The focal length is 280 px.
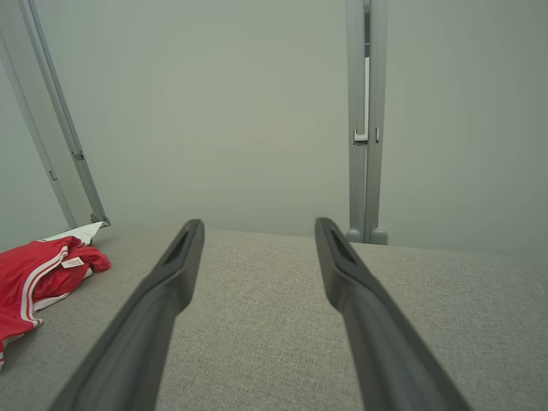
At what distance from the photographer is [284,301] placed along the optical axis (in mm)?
326

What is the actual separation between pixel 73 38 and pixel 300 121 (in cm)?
64.5

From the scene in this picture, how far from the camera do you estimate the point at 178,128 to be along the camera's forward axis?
28.54 inches

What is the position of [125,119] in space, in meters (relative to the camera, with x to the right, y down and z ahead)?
(-0.411, -0.239, 0.749)

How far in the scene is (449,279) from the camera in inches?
14.09

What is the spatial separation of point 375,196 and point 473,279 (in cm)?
33.5

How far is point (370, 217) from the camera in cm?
69.7

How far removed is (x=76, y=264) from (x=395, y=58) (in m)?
0.649

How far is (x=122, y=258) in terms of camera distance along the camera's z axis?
17.56 inches

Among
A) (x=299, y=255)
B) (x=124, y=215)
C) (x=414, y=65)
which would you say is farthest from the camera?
(x=124, y=215)

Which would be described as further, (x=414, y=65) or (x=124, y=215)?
(x=124, y=215)

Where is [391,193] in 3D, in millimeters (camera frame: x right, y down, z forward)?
(264, -28, 662)

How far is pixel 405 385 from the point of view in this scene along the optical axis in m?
0.058

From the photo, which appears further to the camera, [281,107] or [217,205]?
[217,205]

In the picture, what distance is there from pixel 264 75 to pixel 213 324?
0.530m

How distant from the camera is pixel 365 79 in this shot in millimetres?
592

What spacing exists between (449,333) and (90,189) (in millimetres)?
965

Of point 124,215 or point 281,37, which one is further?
point 124,215

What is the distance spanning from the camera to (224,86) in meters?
0.658

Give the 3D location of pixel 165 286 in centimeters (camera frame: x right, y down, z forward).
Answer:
(-3.0, 2.3, 7.7)

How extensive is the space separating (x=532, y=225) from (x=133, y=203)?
994 mm

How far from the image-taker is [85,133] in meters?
0.796

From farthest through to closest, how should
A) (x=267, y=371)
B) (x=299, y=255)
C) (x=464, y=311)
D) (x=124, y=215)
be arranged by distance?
(x=124, y=215) → (x=299, y=255) → (x=464, y=311) → (x=267, y=371)
